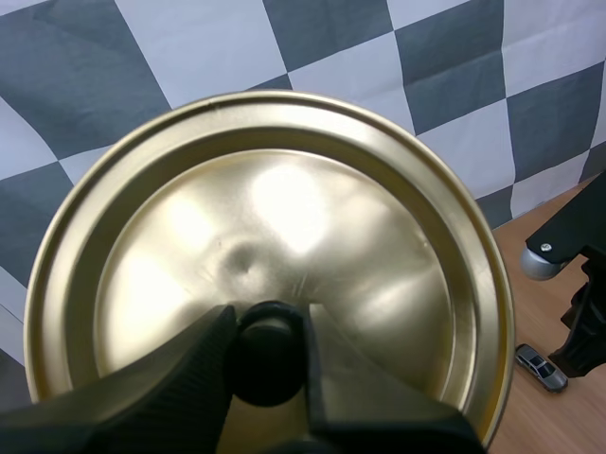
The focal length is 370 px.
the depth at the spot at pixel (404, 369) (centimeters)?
14.3 centimeters

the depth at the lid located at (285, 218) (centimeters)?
15.0 centimeters

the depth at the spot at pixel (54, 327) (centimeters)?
14.1 centimeters

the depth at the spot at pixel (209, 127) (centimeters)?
15.0 centimeters

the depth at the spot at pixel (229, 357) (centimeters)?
11.1 centimeters

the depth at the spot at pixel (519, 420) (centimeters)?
43.4 centimeters

